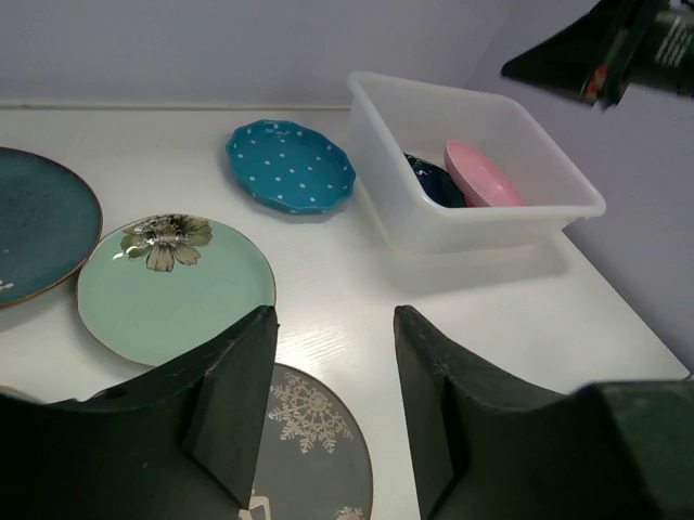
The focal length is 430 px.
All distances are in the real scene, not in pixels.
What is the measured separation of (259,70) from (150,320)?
1.551 feet

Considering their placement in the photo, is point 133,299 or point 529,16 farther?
point 529,16

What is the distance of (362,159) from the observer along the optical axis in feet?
2.15

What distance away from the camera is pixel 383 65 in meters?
0.82

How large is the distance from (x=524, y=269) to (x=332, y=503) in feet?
1.64

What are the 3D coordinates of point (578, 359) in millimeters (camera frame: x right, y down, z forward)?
(340, 138, 625)

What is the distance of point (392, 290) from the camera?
578mm

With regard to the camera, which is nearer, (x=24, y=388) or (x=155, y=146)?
(x=24, y=388)

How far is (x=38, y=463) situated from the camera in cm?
4.2

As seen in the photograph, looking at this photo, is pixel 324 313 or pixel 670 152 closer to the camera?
pixel 324 313

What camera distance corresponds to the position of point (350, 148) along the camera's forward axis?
0.69m

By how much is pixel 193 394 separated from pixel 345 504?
1.209 feet

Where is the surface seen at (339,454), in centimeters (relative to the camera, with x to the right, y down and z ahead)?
(-1.0, 18.4, 41.2)

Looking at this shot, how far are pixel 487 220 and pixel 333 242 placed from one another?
20.9 centimetres

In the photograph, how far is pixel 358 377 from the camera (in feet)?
1.57

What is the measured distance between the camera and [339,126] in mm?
799

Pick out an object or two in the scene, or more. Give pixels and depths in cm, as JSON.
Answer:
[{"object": "pink plate", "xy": [483, 177], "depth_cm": 80.1}, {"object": "bin", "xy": [477, 220], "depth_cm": 54.1}]

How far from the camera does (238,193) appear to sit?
58.8cm
